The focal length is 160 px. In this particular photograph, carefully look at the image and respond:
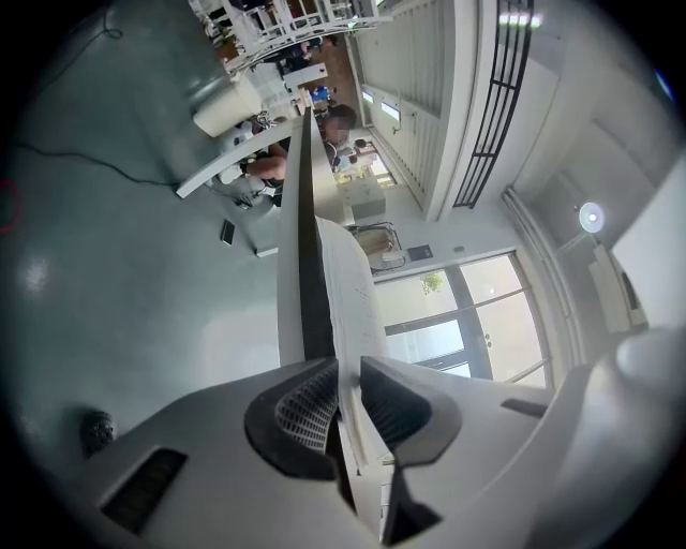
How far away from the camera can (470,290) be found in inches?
108.82

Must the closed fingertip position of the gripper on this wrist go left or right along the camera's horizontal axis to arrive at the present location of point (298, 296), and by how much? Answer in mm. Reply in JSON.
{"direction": "left", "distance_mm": 60}

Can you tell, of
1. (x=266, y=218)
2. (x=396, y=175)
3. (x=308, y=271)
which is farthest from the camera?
(x=396, y=175)

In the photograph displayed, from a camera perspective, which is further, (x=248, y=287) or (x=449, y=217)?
(x=449, y=217)

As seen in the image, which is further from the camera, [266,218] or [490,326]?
[490,326]

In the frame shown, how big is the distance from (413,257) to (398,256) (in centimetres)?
40.2

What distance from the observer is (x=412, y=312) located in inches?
112.52

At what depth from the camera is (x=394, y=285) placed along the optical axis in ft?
10.262

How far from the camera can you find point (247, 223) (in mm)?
1108

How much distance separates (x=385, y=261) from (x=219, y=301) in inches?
102.17

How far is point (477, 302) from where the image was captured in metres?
2.637

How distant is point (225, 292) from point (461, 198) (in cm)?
422.2

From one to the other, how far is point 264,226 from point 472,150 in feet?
9.824

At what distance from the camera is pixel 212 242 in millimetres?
770

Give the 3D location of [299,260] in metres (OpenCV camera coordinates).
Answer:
(-0.055, -0.016, 0.182)

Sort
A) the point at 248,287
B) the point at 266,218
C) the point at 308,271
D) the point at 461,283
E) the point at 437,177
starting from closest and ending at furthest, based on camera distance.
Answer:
the point at 308,271, the point at 248,287, the point at 266,218, the point at 437,177, the point at 461,283

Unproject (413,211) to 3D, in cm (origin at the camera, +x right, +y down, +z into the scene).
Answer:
(149.6, -141.1, 335.7)

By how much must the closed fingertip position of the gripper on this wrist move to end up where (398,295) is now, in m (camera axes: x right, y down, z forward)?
(0.991, 0.361, 2.932)

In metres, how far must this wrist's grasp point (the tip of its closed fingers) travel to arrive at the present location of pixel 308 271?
0.099

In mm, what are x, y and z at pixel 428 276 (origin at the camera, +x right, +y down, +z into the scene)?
(1647, 39, 3065)

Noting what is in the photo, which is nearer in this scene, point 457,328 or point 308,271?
point 308,271

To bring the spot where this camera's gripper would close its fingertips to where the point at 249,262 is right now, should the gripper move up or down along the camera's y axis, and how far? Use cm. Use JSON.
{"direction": "up", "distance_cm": 14.1}

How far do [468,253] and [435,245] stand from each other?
71.4cm

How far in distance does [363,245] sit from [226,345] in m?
2.566

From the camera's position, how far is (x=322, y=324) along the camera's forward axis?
154 millimetres

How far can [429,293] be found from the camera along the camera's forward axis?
2.934 m

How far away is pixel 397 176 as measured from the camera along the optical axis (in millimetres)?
4112
